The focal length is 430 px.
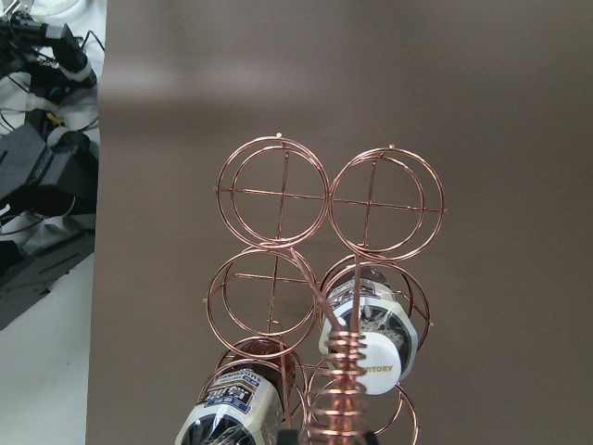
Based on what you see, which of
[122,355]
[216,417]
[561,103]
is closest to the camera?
[216,417]

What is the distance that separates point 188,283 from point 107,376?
0.163 meters

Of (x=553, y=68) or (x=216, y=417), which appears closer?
(x=216, y=417)

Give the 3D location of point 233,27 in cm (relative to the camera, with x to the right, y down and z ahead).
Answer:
(-8.0, -25.2, 54.8)

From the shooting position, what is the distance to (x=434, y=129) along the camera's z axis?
52.5 centimetres

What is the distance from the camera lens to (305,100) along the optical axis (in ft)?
1.768

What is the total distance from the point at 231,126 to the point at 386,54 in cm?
21.3

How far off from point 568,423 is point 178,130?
1.948ft

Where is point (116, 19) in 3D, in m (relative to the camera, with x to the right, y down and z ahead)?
(-0.236, -0.269, 0.562)

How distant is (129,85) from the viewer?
55.8cm

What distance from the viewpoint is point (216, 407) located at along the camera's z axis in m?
0.256

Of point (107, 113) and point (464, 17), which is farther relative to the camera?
point (107, 113)

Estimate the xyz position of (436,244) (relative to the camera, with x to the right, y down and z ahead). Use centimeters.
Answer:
(17.0, 2.3, 52.3)

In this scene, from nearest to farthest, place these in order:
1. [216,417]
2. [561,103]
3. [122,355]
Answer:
[216,417], [561,103], [122,355]

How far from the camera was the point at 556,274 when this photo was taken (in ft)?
1.674

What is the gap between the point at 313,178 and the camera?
53.7 centimetres

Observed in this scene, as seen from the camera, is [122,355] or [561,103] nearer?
[561,103]

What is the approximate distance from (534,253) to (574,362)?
0.445 ft

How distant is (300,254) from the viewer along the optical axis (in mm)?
537

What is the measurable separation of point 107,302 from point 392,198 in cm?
38.8

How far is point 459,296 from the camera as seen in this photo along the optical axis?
52.0 centimetres

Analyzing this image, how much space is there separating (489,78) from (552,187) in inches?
5.94

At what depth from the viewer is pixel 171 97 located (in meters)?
0.554
